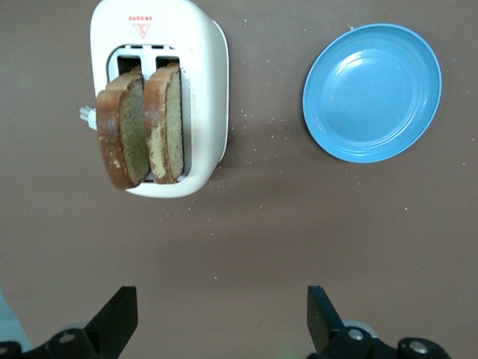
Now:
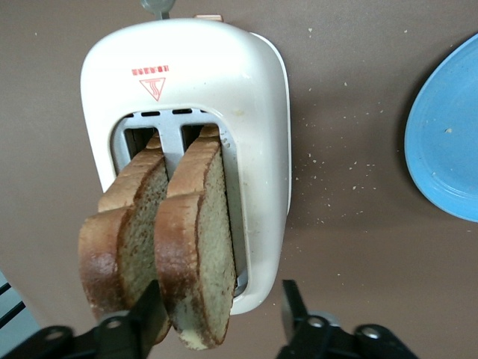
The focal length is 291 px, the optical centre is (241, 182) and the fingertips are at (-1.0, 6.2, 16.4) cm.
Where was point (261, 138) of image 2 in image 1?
[204, 67]
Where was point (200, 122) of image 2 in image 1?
[168, 55]
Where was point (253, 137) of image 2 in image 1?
[200, 65]
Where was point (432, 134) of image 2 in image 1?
[322, 100]
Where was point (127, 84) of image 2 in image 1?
[124, 25]
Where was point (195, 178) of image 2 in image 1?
[165, 75]
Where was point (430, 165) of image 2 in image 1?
[321, 123]
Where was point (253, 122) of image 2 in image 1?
[200, 56]
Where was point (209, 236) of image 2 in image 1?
[171, 109]
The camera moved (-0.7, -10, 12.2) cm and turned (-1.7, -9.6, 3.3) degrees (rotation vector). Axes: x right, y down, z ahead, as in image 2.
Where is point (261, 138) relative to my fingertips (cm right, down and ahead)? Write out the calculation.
Same point in image 1: (204, 67)
Lens distortion: small
Corrected for the turn = (204, 67) rotated by (1.7, 9.6, -3.3) degrees = (246, 59)
Parallax in y = 59 - 138 = -79 px
Pixels from centre = 59 - 182 = -123 px
Depth = (focal length * move down - pixels from centre * move ahead) / parallax = (291 * (-10) - (-123) * 12.2) / (-79) = (-2910 - (-1500.6)) / (-79) = -1409.4 / (-79) = 17.8 cm
Right of the camera = (x - centre x) * depth / focal length = (261 - 241) * 17.8 / 291 = 1.2 cm
Down from the camera = (y - centre y) * depth / focal length = (138 - 182) * 17.8 / 291 = -2.7 cm
Offset = (right, down, depth) - fingertips = (1.2, -2.7, 17.8) - (-1.0, 6.2, 16.4) = (2.2, -8.9, 1.4) cm
Is that point where the fingertips would close? no
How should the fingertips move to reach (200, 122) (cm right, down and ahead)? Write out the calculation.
Same point in image 1: (168, 55)
Lens distortion: small
Corrected for the turn = (168, 55) rotated by (1.7, 9.6, -3.3) degrees = (210, 51)
Parallax in y = 51 - 122 = -71 px
Pixels from centre = 51 - 182 = -131 px
Depth = (focal length * move down - pixels from centre * move ahead) / parallax = (291 * (-10) - (-131) * 12.2) / (-71) = (-2910 - (-1598.2)) / (-71) = -1311.8 / (-71) = 18.5 cm
Right of the camera = (x - centre x) * depth / focal length = (200 - 241) * 18.5 / 291 = -2.6 cm
Down from the camera = (y - centre y) * depth / focal length = (122 - 182) * 18.5 / 291 = -3.8 cm
Offset = (right, down, depth) - fingertips = (-2.6, -3.8, 18.5) - (-1.0, 6.2, 16.4) = (-1.6, -10.0, 2.1) cm
Is that point where the fingertips would close? no
